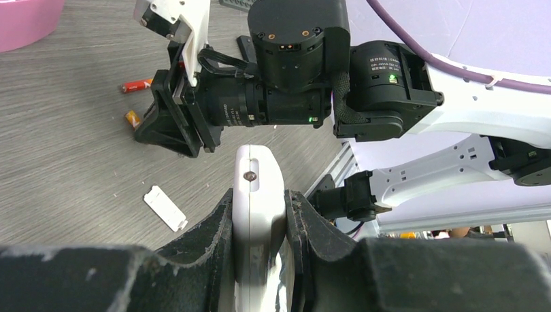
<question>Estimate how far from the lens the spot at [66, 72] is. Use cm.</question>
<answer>approximately 29.0 cm</answer>
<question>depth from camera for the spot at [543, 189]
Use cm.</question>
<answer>approximately 70.7 cm</answer>
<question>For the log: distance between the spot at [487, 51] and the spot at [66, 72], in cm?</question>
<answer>approximately 78.5 cm</answer>
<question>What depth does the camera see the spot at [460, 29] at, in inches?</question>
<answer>approximately 26.0 in</answer>
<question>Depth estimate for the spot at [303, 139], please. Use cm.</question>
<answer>approximately 66.2 cm</answer>
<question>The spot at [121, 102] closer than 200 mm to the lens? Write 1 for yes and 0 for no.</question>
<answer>0</answer>
